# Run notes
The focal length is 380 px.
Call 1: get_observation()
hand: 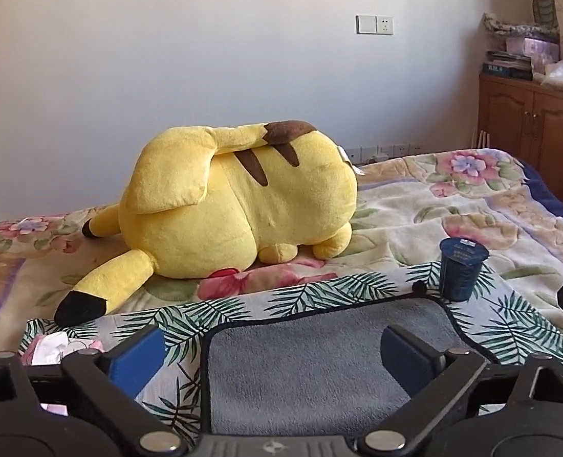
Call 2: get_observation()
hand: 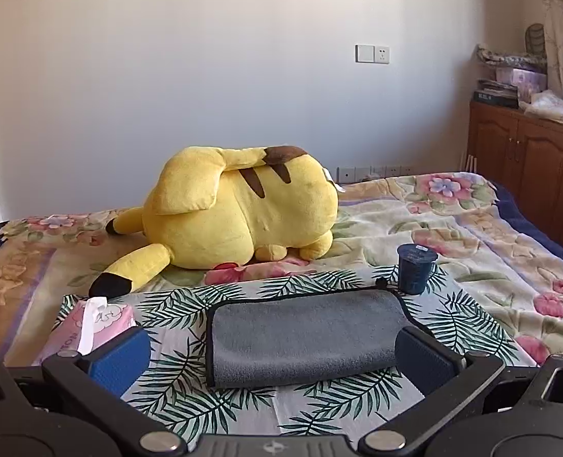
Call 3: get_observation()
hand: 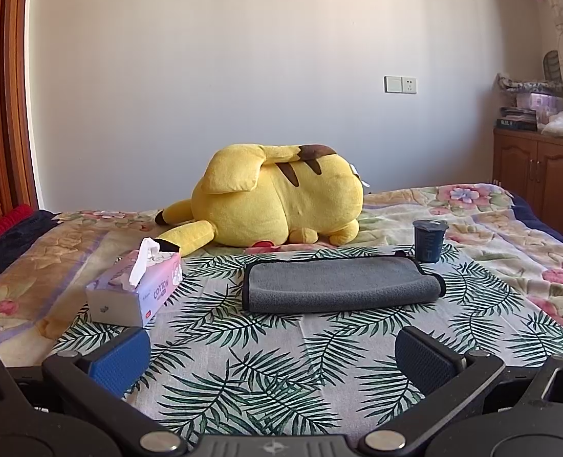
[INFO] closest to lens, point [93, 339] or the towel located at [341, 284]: point [93, 339]
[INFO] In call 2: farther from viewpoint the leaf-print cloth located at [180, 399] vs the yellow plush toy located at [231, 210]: yellow plush toy
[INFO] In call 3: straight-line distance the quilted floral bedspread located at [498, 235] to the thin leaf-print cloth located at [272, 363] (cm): 70.7
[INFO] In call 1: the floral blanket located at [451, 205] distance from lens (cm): 74.9
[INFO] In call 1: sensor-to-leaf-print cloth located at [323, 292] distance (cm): 49.4
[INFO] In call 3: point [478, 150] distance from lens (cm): 185.1
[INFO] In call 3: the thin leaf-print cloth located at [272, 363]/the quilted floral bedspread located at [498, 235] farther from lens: quilted floral bedspread
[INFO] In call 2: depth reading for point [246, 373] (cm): 41.4
